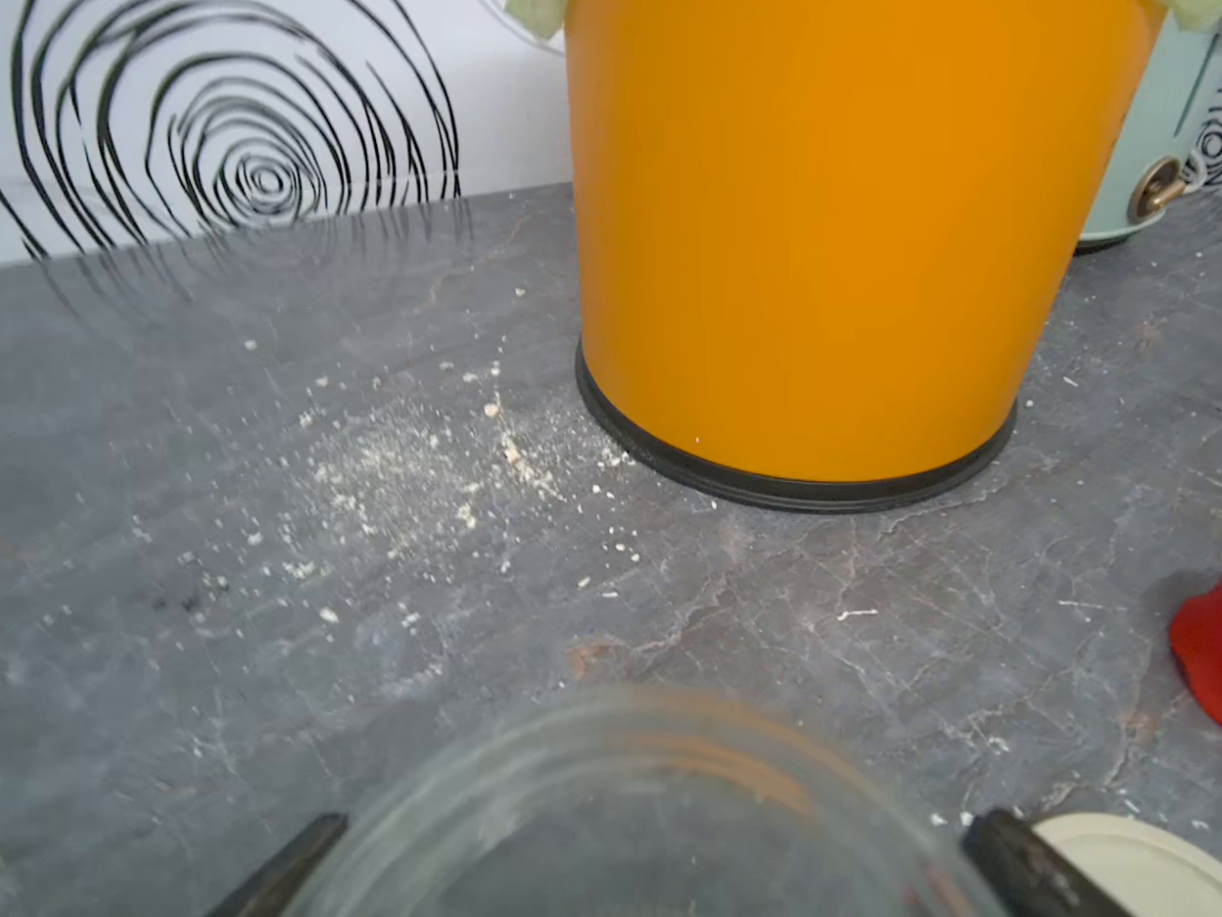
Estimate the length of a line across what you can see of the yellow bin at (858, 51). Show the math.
Real span ≈ 19.0 cm
Opposite edges: (576, 190), (1095, 190)
Span in pixels = 1095 − 576 = 519 px
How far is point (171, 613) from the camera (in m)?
0.240
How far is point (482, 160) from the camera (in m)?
0.572
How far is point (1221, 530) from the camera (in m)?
0.275
